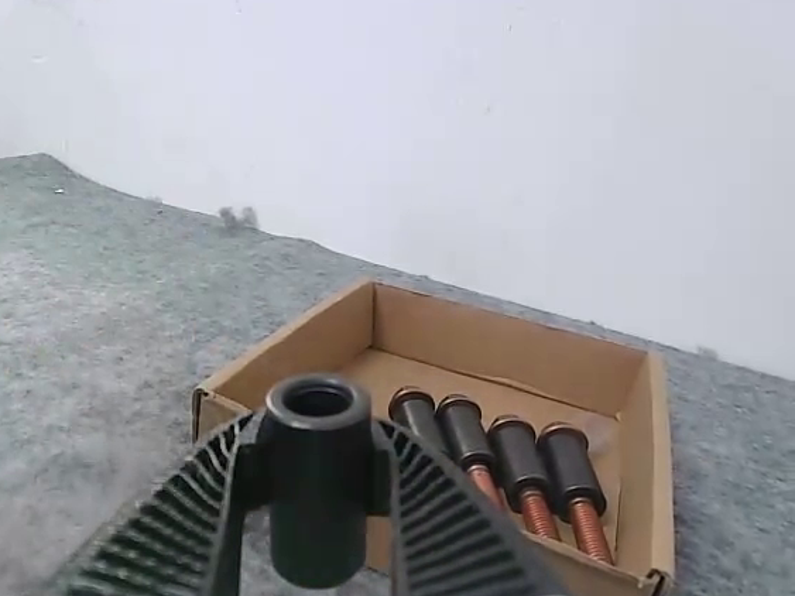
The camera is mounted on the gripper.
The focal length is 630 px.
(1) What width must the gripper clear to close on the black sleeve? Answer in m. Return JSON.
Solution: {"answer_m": 0.020}
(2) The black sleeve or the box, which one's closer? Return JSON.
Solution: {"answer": "black sleeve"}
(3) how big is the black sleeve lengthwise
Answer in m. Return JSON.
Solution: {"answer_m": 0.039}
